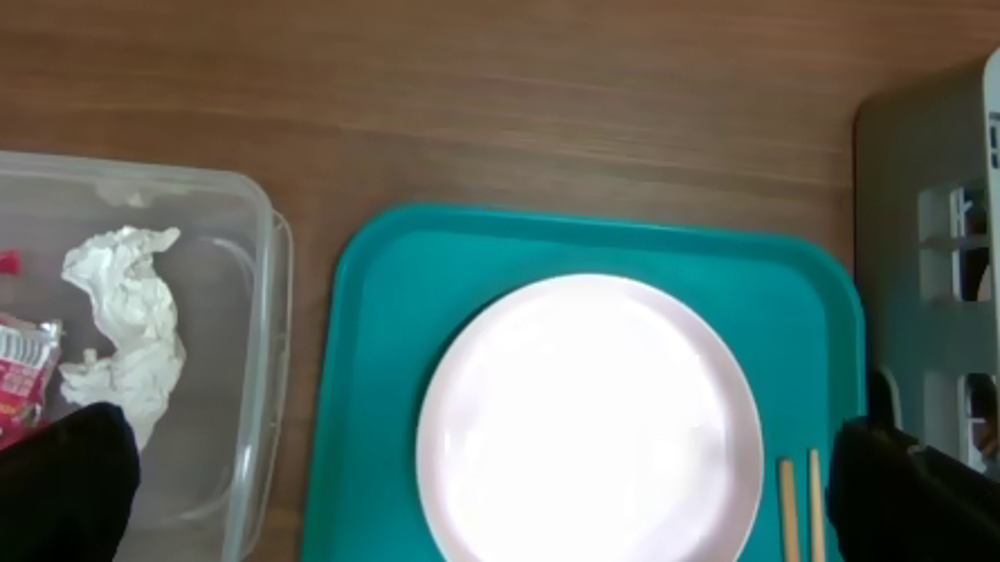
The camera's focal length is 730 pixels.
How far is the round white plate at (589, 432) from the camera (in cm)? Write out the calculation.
Physical span ≈ 18.6 cm
Edge pixels: (416, 431), (760, 431)
Apparent span = 760 − 416 = 344 px
Depth = focal length × physical span ÷ apparent span = 730 × 18.6 ÷ 344 = 39.5 cm
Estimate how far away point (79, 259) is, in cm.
37.4
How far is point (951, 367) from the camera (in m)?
0.362
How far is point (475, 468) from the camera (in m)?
0.393
